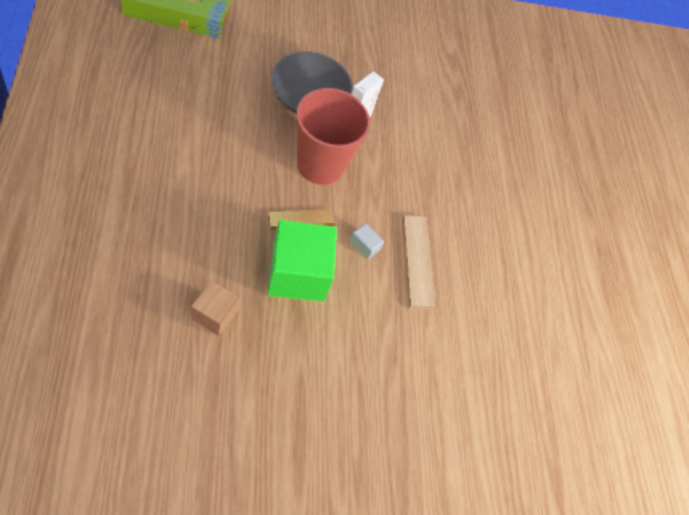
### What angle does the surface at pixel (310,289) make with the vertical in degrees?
0°

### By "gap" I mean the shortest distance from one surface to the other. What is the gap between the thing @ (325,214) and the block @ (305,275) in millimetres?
20 mm

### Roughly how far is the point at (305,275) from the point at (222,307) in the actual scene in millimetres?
84 mm

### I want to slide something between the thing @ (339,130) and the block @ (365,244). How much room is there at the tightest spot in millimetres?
66 mm

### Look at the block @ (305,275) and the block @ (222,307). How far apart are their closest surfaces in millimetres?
34 mm

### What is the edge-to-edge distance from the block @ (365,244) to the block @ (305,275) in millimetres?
29 mm

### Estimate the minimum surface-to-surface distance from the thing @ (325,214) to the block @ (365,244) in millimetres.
25 mm

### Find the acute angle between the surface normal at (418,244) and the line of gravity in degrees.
0°

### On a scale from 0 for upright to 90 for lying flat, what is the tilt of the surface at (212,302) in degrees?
90°

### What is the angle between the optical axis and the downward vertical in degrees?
29°

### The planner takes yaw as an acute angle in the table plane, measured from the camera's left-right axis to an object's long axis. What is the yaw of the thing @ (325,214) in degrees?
10°

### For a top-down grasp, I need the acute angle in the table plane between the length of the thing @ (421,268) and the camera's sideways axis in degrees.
89°

